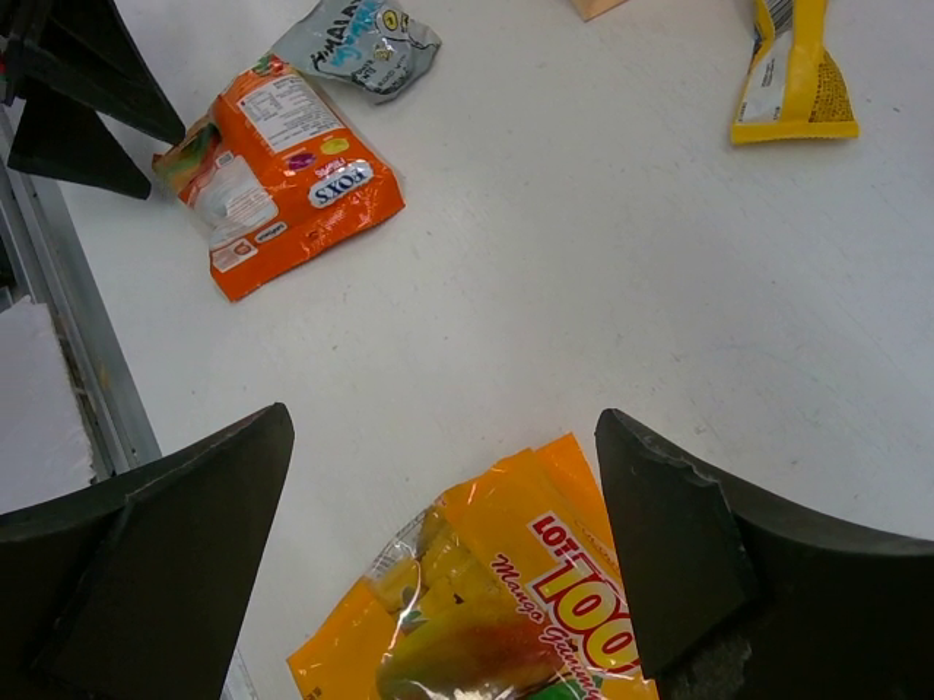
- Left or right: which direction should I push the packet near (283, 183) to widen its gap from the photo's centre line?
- Left.
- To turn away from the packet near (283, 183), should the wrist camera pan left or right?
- Right.
